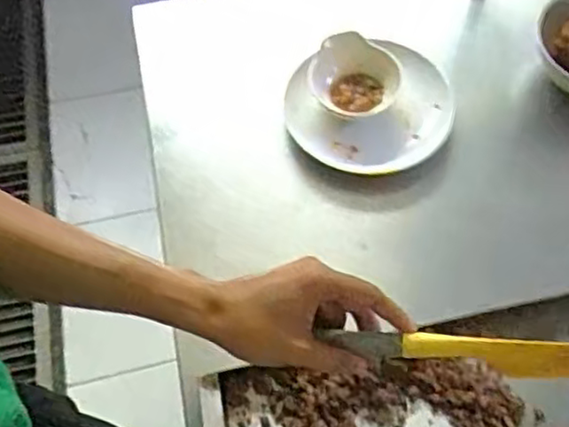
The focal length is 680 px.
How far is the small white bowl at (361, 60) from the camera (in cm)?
81.7
